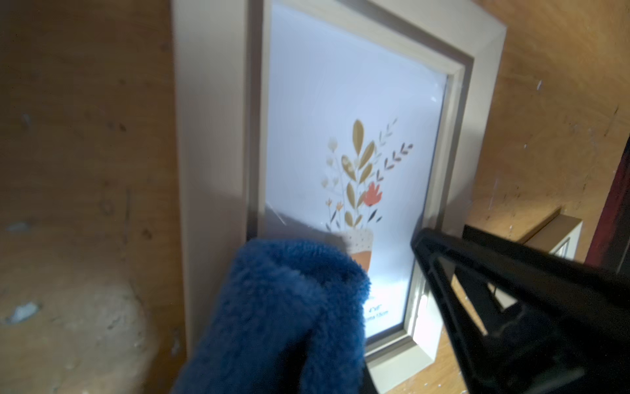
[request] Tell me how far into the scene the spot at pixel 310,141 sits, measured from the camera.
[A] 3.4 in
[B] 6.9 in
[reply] [A] 3.4 in
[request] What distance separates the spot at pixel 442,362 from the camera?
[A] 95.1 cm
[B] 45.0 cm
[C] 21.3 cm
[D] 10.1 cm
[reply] [C] 21.3 cm
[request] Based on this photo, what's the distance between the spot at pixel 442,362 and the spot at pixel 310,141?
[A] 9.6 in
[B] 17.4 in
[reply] [A] 9.6 in
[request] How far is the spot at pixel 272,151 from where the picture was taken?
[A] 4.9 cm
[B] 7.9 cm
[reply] [B] 7.9 cm
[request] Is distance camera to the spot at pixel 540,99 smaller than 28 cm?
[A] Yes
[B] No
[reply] [A] Yes
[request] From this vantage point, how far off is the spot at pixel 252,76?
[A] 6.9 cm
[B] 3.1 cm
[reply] [A] 6.9 cm
